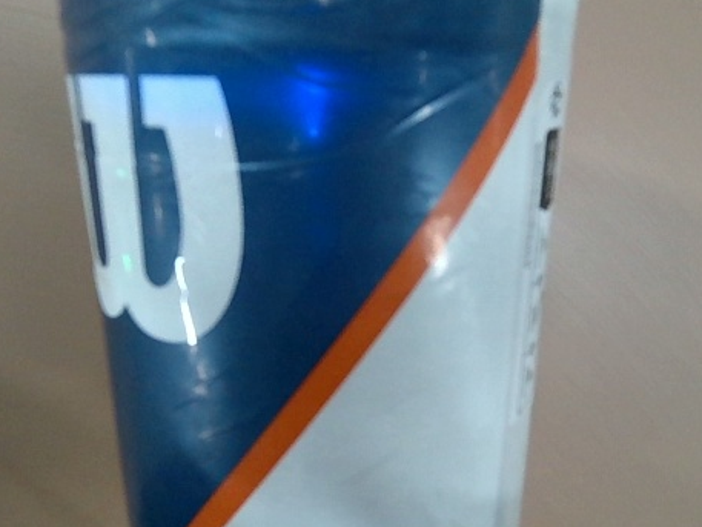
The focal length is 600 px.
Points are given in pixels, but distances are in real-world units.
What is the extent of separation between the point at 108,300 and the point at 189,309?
1.5 centimetres

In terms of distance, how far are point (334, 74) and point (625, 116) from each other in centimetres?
17.6

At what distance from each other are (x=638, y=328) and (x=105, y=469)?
0.733 ft

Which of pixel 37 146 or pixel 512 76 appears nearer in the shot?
pixel 512 76

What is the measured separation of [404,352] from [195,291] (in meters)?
0.029

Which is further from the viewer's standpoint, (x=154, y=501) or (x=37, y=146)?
(x=37, y=146)

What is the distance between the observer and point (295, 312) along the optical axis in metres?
0.076

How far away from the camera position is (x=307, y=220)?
0.241 feet

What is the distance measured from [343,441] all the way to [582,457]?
18.6cm

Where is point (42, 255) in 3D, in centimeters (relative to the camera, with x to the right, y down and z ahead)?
(-12.1, -0.3, 23.7)

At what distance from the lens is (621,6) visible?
20.6 cm

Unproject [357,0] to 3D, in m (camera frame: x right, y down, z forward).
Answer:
(0.001, -0.031, 0.070)

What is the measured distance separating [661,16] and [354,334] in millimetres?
193

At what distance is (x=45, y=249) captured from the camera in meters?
0.237

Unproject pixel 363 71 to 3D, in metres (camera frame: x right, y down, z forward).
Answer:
(0.001, -0.023, 0.071)

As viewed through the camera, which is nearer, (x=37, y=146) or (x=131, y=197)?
(x=131, y=197)

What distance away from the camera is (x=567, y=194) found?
21.7 cm

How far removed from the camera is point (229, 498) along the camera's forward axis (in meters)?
0.083

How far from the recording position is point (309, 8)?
7.0cm

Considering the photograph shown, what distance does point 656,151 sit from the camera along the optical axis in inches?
8.35

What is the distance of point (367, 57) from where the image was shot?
0.071 meters
